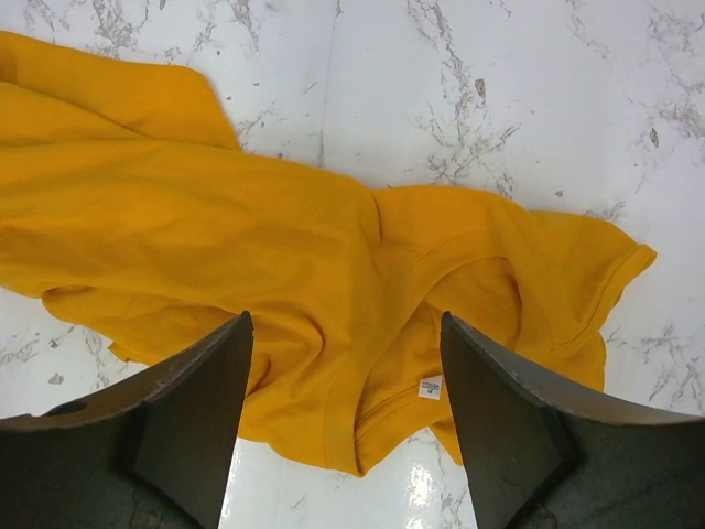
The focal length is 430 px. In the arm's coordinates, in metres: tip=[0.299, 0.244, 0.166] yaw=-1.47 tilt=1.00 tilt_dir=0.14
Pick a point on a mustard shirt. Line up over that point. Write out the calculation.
Mustard shirt: at (148, 230)
Spot straight below the gripper: (356, 325)
Offset right in the image ≈ -0.132 m
Offset up in the image ≈ 0.060 m
Image right, in the arm's axes = (cos(yaw), sin(yaw)) = (cos(-1.47), sin(-1.47)) = (0.101, -0.995)
Image up, in the arm's axes = (-sin(yaw), cos(yaw)) = (0.995, 0.101)
Move = offset right · image right + offset up · image up = -0.132 · (0.101, -0.995) + 0.060 · (0.995, 0.101) = (0.046, 0.137) m
Target = tip + move = (0.299, 0.244) + (0.046, 0.137) = (0.345, 0.381) m
Length of the move = √(0.046² + 0.137²) = 0.145 m
Lined up before the move (within 0.02 m)? 0.145 ≥ 0.02, so no
